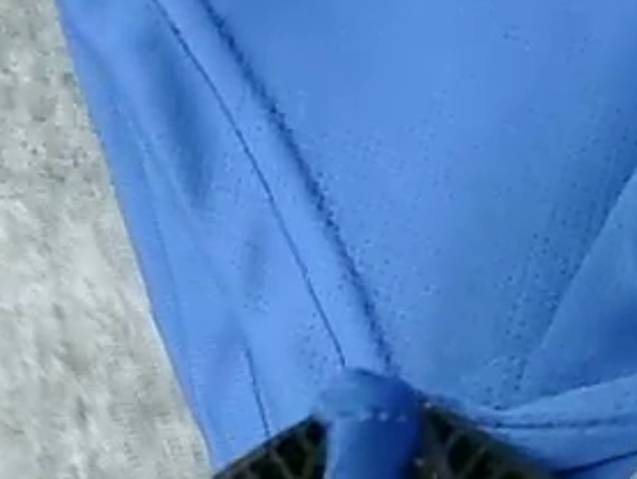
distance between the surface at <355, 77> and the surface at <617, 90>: 4 cm
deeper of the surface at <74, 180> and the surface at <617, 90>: the surface at <74, 180>
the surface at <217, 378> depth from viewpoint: 17 cm
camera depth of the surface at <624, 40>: 15 cm
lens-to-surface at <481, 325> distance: 16 cm
